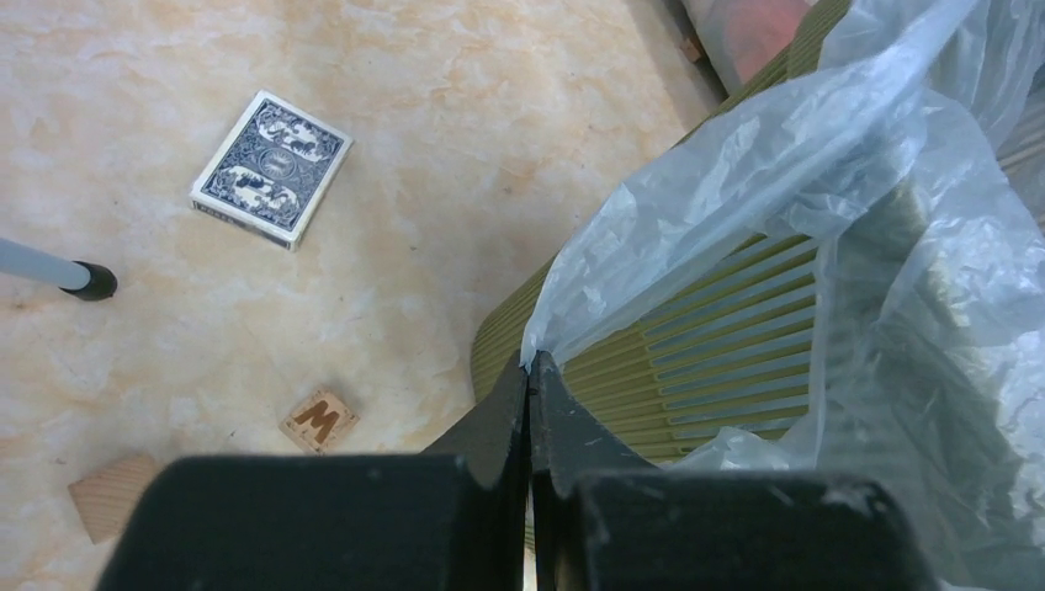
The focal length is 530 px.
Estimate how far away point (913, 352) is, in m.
0.15
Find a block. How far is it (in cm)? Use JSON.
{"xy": [317, 424], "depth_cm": 29.2}
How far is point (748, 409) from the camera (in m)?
0.17
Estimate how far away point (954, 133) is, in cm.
14.6
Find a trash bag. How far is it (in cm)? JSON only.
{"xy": [847, 160], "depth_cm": 14.8}
